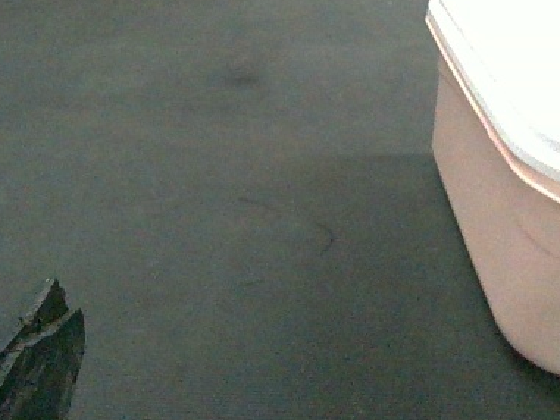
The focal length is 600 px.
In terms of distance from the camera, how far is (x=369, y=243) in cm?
46.4

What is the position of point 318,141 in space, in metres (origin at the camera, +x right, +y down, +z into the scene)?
(0.038, -0.070, 0.597)

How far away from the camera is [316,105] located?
2.208ft

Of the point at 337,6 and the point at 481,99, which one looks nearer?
the point at 481,99

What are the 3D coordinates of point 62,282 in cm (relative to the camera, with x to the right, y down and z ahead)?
(-15.4, 5.1, 41.9)

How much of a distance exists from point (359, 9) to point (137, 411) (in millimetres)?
825

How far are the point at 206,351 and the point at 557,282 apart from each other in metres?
0.206

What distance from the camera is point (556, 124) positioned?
0.281 m

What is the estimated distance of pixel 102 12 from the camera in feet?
3.116

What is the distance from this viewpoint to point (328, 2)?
3.382 ft

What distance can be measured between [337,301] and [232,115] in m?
0.303

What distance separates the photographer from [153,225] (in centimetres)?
47.7

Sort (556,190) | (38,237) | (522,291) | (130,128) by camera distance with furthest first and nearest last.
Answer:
(130,128) > (38,237) > (522,291) > (556,190)

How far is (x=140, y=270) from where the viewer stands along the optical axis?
431 mm

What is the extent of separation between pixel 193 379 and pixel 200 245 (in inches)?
4.90

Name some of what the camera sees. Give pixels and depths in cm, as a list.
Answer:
- box [523,203]: 30.7 cm

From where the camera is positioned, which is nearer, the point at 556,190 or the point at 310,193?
the point at 556,190

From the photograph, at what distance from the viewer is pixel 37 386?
86 mm
